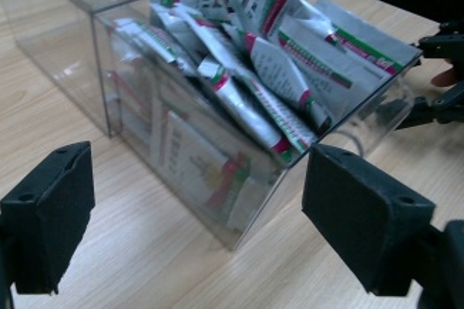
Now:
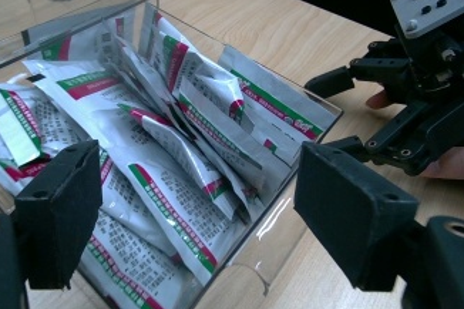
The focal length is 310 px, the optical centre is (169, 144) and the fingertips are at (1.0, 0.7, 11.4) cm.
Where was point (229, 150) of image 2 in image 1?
[321, 74]
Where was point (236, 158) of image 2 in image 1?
[325, 84]
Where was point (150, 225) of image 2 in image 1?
[260, 117]
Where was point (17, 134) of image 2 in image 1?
[155, 46]
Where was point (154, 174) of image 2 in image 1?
[259, 87]
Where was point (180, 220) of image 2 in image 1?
[282, 117]
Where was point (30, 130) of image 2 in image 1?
[165, 44]
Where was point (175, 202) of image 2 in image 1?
[277, 107]
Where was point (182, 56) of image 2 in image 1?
[285, 0]
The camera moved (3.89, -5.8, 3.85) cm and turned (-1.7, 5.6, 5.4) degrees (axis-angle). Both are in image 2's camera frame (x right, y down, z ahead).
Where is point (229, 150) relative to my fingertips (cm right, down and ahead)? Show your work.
Match in image 1: (321, 74)
Lens distortion: small
Corrected for the turn = (321, 74) rotated by (1.7, -5.6, -5.4) degrees = (279, 55)
Parallax in y = 55 − 150 = -95 px
Pixels from centre = 55 − 144 = -89 px
Depth = (focal length × move down − pixels from centre × move ahead) / parallax = (310 × (-5.8) − (-89) × 3.85) / (-95) = (-1798 − (-342.65)) / (-95) = -1455.35 / (-95) = 15.3 cm
Right of the camera = (x − centre x) × depth / focal length = (229 − 169) × 15.3 / 310 = 3.0 cm
Down from the camera = (y − centre y) × depth / focal length = (150 − 144) × 15.3 / 310 = 0.3 cm
From the fingertips = (right, down, depth) − fingertips = (3.0, 0.3, 15.3) − (1.0, 0.7, 11.4) = (2.0, -0.4, 3.9) cm
Is that point where the fingertips would close? no
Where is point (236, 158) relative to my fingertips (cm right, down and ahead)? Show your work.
Match in image 1: (325, 84)
Lens distortion: small
Corrected for the turn = (325, 84) rotated by (1.7, -5.6, -5.4) degrees = (283, 65)
Parallax in y = 65 − 158 = -93 px
Pixels from centre = 65 − 144 = -79 px
Depth = (focal length × move down − pixels from centre × move ahead) / parallax = (310 × (-5.8) − (-79) × 3.85) / (-93) = (-1798 − (-304.15)) / (-93) = -1493.85 / (-93) = 16.1 cm
Right of the camera = (x − centre x) × depth / focal length = (236 − 169) × 16.1 / 310 = 3.5 cm
Down from the camera = (y − centre y) × depth / focal length = (158 − 144) × 16.1 / 310 = 0.7 cm
From the fingertips = (right, down, depth) − fingertips = (3.5, 0.7, 16.1) − (1.0, 0.7, 11.4) = (2.5, 0.0, 4.7) cm
Is that point where the fingertips would close? no
